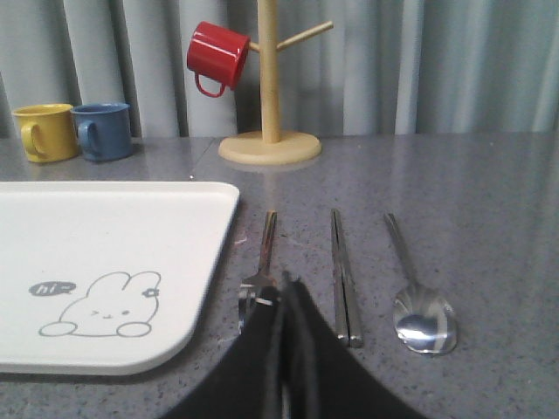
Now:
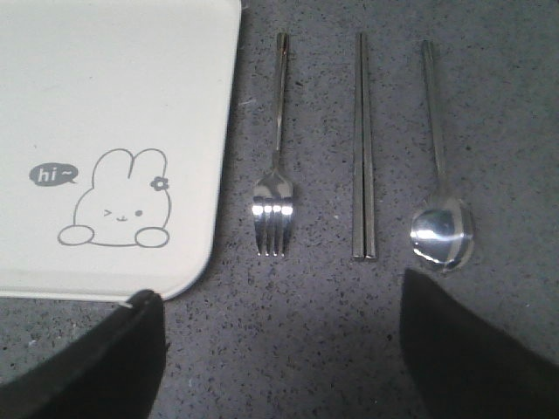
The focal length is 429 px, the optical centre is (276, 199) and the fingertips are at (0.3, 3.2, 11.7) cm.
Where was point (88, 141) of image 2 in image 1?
[92, 268]
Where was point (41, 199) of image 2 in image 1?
[34, 305]
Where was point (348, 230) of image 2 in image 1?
[331, 324]
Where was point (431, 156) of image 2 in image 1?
[404, 275]
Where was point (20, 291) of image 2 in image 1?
out of view
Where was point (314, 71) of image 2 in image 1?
[297, 229]
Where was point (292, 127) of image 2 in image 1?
[277, 259]
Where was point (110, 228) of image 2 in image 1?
[94, 323]
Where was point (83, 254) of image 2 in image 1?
[60, 342]
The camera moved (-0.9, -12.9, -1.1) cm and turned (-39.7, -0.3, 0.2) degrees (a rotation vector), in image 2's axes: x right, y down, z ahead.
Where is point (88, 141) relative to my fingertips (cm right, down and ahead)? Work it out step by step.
Match in image 1: (92, 268)
Lens distortion: small
Without the rotation = (92, 268) rotated by (39.7, 0.3, -0.2) degrees = (68, -53)
Parallax in y = -53 - 141 = -194 px
Pixels from centre = -53 - 199 = -252 px
Depth = (focal length * move down - pixels from centre * move ahead) / parallax = (429 * (-12.9) - (-252) * (-1.1)) / (-194) = (-5534.1 - 277.2) / (-194) = -5811.3 / (-194) = 30.0 cm
Right of the camera = (x - centre x) * depth / focal length = (88 - 276) * 30.0 / 429 = -13.1 cm
Down from the camera = (y - centre y) * depth / focal length = (141 - 199) * 30.0 / 429 = -4.1 cm
Offset = (right, down, depth) - fingertips = (-13.1, -4.1, 30.0) - (0.3, 3.2, 11.7) = (-13.4, -7.3, 18.3) cm
Between the fingers? no
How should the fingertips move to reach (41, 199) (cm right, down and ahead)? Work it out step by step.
Match in image 1: (34, 305)
Lens distortion: small
Without the rotation = (34, 305) rotated by (39.7, 0.3, -0.2) degrees = (18, -7)
Parallax in y = -7 - 199 = -206 px
Pixels from centre = -7 - 199 = -206 px
Depth = (focal length * move down - pixels from centre * move ahead) / parallax = (429 * (-12.9) - (-206) * (-1.1)) / (-206) = (-5534.1 - 226.6) / (-206) = -5760.7 / (-206) = 28.0 cm
Right of the camera = (x - centre x) * depth / focal length = (41 - 276) * 28.0 / 429 = -15.3 cm
Down from the camera = (y - centre y) * depth / focal length = (199 - 199) * 28.0 / 429 = 0.0 cm
Offset = (right, down, depth) - fingertips = (-15.3, 0.0, 28.0) - (0.3, 3.2, 11.7) = (-15.6, -3.2, 16.3) cm
Between the fingers? no
